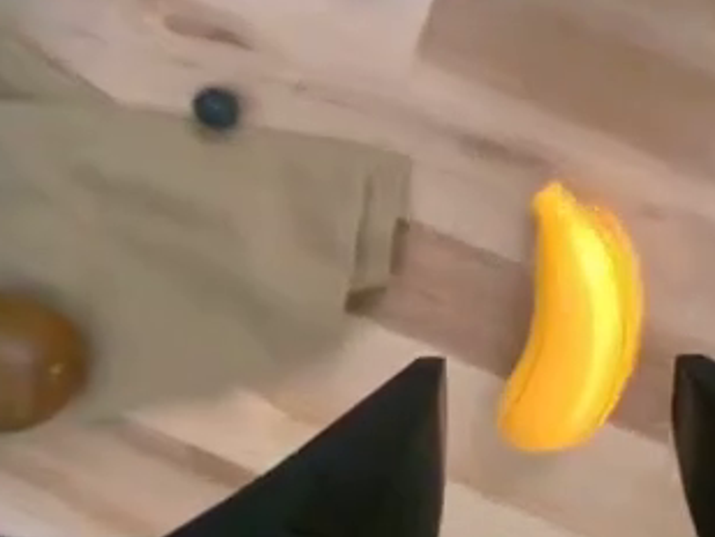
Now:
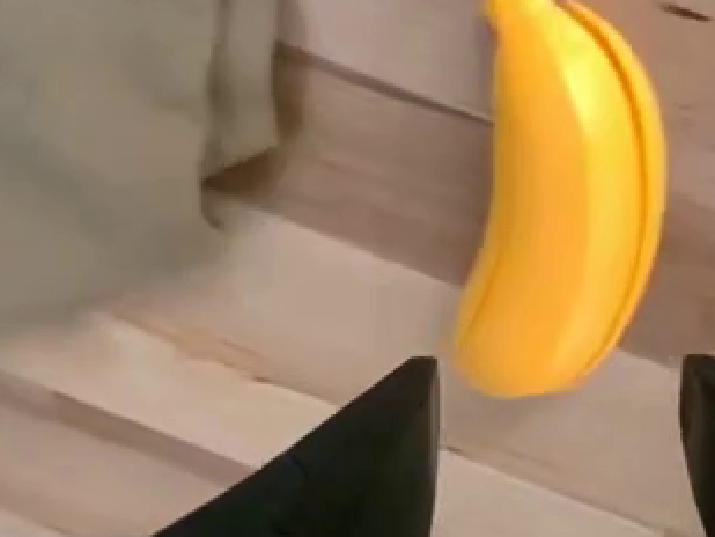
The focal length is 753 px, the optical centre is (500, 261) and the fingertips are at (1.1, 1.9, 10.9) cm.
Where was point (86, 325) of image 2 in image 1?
[230, 397]
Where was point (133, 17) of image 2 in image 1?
[308, 195]
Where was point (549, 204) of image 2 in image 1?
[572, 325]
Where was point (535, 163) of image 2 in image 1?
[562, 294]
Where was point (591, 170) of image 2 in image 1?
[596, 299]
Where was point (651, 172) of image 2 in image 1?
[633, 302]
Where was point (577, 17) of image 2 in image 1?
[591, 209]
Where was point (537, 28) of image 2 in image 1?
[567, 214]
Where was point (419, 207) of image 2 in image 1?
[481, 324]
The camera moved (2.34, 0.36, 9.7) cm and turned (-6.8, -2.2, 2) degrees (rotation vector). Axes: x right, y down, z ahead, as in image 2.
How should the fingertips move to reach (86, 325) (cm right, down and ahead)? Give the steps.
Match in image 1: (230, 397)
Lens distortion: small
Without the rotation = (230, 397) rotated by (6.8, 2.2, -2) degrees = (269, 314)
Disparity in x = 269 - 86 = 183 px
Pixels from centre = 269 - 500 = -231 px
Depth = (focal length * move right - pixels from centre * move ahead) / disparity = (753 * 2.34 - (-231) * 9.7) / 183 = (1762.02 - (-2240.7)) / 183 = 4002.72 / 183 = 21.9 cm
Right of the camera = (x - centre x) * depth / focal length = (86 - 500) * 21.9 / 753 = -12.0 cm
Down from the camera = (y - centre y) * depth / focal length = (325 - 261) * 21.9 / 753 = 1.9 cm
From the fingertips = (right, down, depth) - fingertips = (-12.0, 1.9, 21.9) - (1.1, 1.9, 10.9) = (-13.1, 0.0, 11.0) cm
Would closing now pinch that exact spot? no
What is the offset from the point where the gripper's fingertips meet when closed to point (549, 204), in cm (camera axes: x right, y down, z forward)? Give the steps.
Match in image 1: (572, 325)
Lens distortion: small
Without the rotation = (572, 325) rotated by (6.8, 2.2, -2) degrees = (602, 233)
Disparity in x = 602 - 549 = 53 px
Pixels from centre = 602 - 500 = 102 px
Depth = (focal length * move right - pixels from centre * move ahead) / disparity = (753 * 2.34 - 102 * 9.7) / 53 = (1762.02 - 989.4) / 53 = 772.62 / 53 = 14.6 cm
Right of the camera = (x - centre x) * depth / focal length = (549 - 500) * 14.6 / 753 = 1.0 cm
Down from the camera = (y - centre y) * depth / focal length = (204 - 261) * 14.6 / 753 = -1.1 cm
From the fingertips = (right, down, depth) - fingertips = (1.0, -1.1, 14.6) - (1.1, 1.9, 10.9) = (-0.1, -3.0, 3.7) cm
Would closing now pinch that exact spot? no
